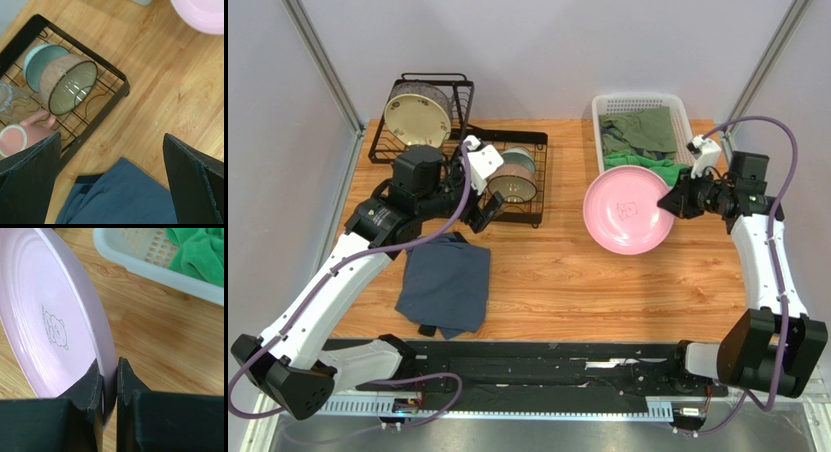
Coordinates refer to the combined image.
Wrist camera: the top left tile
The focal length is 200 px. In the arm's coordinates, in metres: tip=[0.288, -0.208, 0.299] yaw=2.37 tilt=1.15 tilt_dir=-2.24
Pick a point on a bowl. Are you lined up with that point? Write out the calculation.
Bowl: pixel (70, 87)
Where the gripper would land if lowered vertically: (143, 158)
Offset right in the picture ~ -0.142 m
Offset up in the picture ~ 0.141 m
Picture right, in the arm's axes = (cos(yaw), sin(yaw)) = (cos(2.37), sin(2.37)) = (-0.717, 0.697)
Picture up, in the arm's axes = (-sin(yaw), cos(yaw)) = (-0.697, -0.717)
Move = offset right * picture right + offset up * picture up = -0.142 * (-0.717, 0.697) + 0.141 * (-0.697, -0.717) = (0.004, -0.200) m
Goal = tip + move = (0.288, -0.208) + (0.004, -0.200) = (0.292, -0.408) m
Distance to move = sqrt(0.004**2 + (-0.200)**2) = 0.200 m
Lined up (within 0.02 m)? 0.200 >= 0.02, so no
